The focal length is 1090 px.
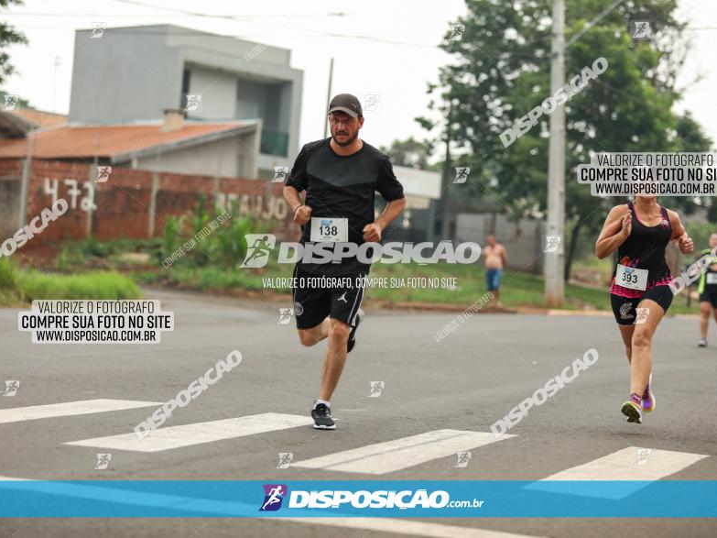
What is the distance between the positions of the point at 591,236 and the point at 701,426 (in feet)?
138

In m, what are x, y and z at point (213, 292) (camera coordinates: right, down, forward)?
(-3.25, 0.54, 24.57)

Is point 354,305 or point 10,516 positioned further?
point 354,305

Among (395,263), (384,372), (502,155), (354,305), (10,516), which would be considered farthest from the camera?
(502,155)

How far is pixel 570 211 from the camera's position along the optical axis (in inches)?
1547

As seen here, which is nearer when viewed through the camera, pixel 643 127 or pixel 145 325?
pixel 145 325

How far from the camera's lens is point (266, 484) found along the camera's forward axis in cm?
542

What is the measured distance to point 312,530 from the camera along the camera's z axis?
4635mm

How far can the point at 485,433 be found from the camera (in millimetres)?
7619

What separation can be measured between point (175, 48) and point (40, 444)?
38.3m

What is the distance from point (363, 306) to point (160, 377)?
44.6 ft

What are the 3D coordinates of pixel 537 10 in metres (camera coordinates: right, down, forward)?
(6.83, -9.88, 41.68)

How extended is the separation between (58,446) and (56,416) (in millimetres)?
1259

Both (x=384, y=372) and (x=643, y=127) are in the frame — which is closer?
(x=384, y=372)

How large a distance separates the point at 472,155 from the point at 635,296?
34.0 m

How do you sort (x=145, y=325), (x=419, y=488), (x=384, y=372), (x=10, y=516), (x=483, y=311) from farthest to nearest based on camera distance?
(x=483, y=311) → (x=145, y=325) → (x=384, y=372) → (x=419, y=488) → (x=10, y=516)

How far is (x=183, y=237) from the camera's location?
29.1 m

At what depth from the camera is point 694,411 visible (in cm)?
959

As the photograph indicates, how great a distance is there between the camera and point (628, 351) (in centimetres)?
881

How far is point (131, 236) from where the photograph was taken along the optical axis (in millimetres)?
30370

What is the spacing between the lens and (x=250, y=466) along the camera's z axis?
5.92 meters

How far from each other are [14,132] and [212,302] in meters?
20.0

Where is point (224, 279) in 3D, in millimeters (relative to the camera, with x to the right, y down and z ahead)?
(-3033, 229, 24802)
